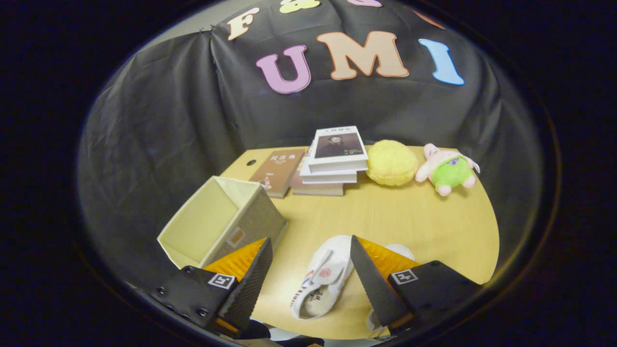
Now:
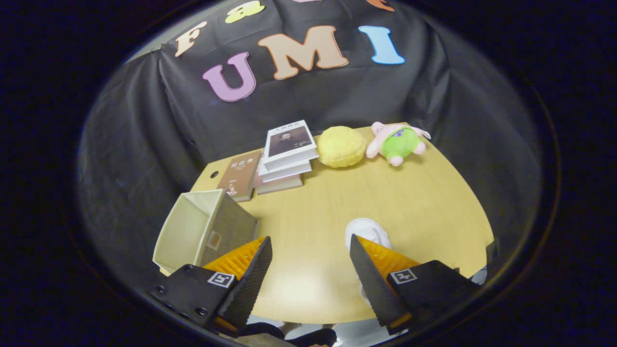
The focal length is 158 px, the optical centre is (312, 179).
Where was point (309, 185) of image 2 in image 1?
[349, 196]
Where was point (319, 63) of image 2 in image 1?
[379, 70]
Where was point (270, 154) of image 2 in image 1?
[316, 155]
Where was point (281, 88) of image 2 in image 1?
[336, 89]
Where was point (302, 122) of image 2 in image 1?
[354, 128]
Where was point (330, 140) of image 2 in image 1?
[382, 154]
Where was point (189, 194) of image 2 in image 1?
[220, 179]
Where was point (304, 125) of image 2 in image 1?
[356, 132]
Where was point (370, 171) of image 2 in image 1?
[415, 196]
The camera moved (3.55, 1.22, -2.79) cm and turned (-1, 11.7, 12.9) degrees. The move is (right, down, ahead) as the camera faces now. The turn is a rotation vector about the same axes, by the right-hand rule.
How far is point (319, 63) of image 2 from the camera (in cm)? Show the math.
Same point in image 1: (379, 70)
Lens distortion: too large to triangulate
Estimated depth ≈ 52.3 cm
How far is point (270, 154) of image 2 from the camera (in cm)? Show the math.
Same point in image 1: (316, 155)
Lens distortion: small
Without the rotation = (316, 155) rotated by (1, -11.7, -12.9) degrees = (278, 155)
Shift in x = 278 - 270 = 8 px, too small to triangulate
Estimated depth ≈ 48.5 cm
